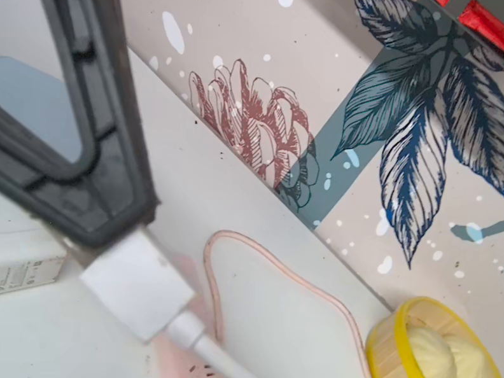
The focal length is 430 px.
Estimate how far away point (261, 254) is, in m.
0.53
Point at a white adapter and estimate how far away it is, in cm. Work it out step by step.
Location: (19, 259)
Edge pixels: (10, 233), (19, 289)
Size in the image = sqrt((19 - 10)^2 + (289 - 233)^2) = 57 px
Physical size: about 4.3 cm
Distance = focal length * physical size / size in the image = 430 * 4.3 / 57 = 32.4 cm
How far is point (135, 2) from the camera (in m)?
0.70
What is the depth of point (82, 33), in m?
0.08
